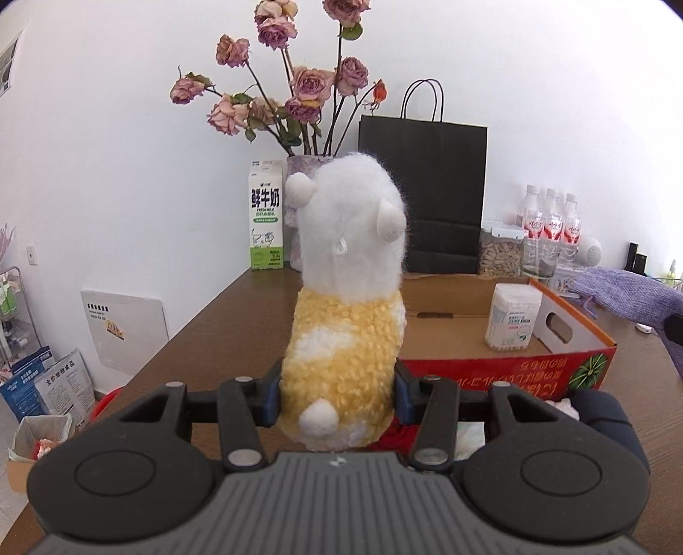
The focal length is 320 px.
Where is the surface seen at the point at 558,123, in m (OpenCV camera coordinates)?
(0.535, -0.396, 0.567)

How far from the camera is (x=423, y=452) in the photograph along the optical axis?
0.06 m

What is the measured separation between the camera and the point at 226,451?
61 millimetres

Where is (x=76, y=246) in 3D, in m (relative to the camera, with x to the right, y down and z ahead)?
(-0.923, -0.139, 0.832)

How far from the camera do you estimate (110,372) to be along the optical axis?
1.01m

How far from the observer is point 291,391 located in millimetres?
113

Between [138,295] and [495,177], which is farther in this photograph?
[138,295]

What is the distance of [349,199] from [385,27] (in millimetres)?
708

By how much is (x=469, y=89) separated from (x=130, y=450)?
78.9cm

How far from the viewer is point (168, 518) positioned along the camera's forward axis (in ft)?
0.12

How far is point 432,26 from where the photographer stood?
0.53 metres

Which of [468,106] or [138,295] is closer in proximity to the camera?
[468,106]

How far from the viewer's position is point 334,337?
124 millimetres

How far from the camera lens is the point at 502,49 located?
52.5cm

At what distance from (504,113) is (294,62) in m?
0.50

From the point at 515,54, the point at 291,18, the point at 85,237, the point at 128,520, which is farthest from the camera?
the point at 85,237

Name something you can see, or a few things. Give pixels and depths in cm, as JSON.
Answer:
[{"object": "plush alpaca", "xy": [345, 308], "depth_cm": 13.3}, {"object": "open red cardboard box", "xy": [567, 363], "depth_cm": 24.9}, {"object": "milk carton", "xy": [265, 215], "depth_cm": 63.8}, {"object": "white cotton-swab tub", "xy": [515, 318], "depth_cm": 36.1}]
